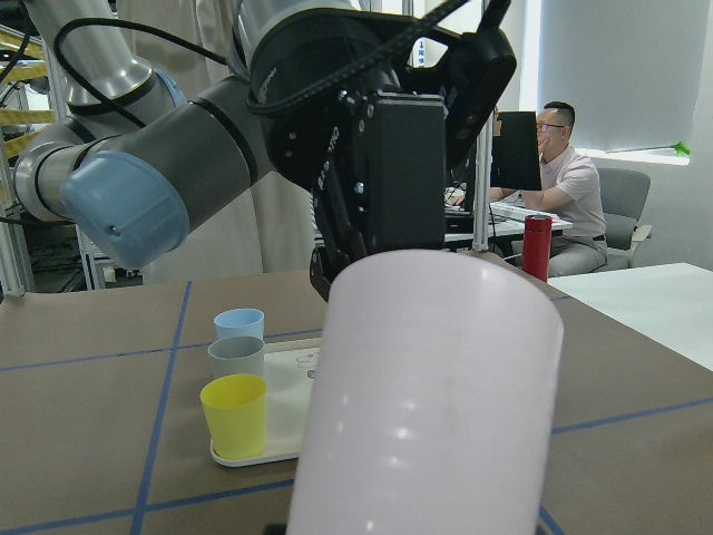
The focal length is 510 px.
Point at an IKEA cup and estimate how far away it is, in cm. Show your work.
Pixel: (226, 404)
Opposite edges: (233, 375), (233, 458)
Apparent size = 458 − 375 = 83 px
Physical size ≈ 9.7 cm
Depth = focal length × physical size ÷ apparent size = 510 × 9.7 ÷ 83 = 59.6 cm
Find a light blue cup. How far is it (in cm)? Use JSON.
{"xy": [238, 322], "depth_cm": 83.4}
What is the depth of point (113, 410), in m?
0.727
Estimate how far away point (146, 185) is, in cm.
33.9
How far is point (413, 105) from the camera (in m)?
0.188
